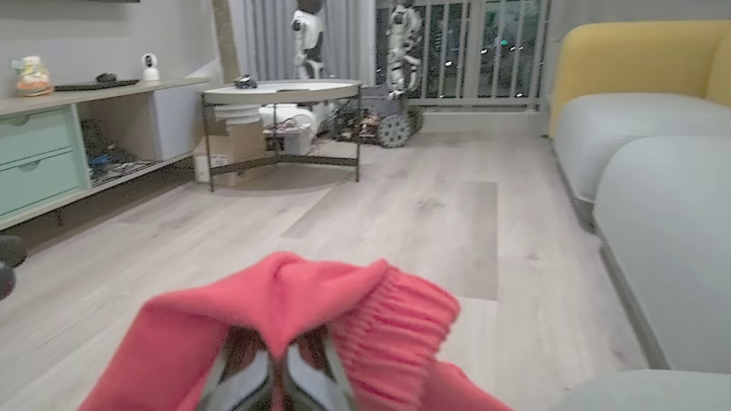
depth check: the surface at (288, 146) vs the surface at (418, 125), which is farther the surface at (418, 125)
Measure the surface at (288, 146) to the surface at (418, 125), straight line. 0.99 meters
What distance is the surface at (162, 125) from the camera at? 2.17 meters
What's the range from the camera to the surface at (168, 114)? 2.20 meters
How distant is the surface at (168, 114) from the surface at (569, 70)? 1.98 meters
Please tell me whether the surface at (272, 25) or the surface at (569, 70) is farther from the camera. the surface at (272, 25)
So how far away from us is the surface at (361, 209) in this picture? 2.07 meters
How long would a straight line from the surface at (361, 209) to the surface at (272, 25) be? 2.08 meters
